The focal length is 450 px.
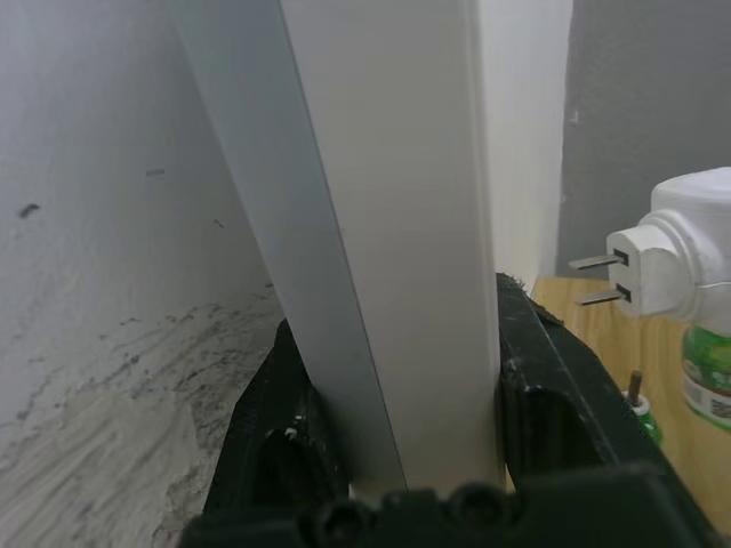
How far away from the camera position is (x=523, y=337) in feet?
0.220

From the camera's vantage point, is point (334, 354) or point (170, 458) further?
point (170, 458)

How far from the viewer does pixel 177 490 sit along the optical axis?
0.106 meters

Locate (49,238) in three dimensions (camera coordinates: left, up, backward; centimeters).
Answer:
(5.1, 0.6, -7.0)

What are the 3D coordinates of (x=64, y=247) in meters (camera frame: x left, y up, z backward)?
(0.050, 0.005, -0.073)

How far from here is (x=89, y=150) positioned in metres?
0.072

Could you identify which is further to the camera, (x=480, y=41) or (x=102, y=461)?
(x=102, y=461)

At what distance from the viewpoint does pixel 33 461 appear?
0.076 metres

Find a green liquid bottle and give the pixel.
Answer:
[708, 368]

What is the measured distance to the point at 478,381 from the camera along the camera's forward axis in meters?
0.064

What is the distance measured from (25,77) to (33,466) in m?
0.063

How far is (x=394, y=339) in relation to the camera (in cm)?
6.1

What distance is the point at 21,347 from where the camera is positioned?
7.0 centimetres

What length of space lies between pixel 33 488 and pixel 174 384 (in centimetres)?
2.9

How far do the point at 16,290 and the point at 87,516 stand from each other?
49 mm

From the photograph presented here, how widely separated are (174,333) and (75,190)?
0.035 metres

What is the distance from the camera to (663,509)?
0.164 ft

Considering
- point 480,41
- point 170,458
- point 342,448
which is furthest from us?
point 170,458
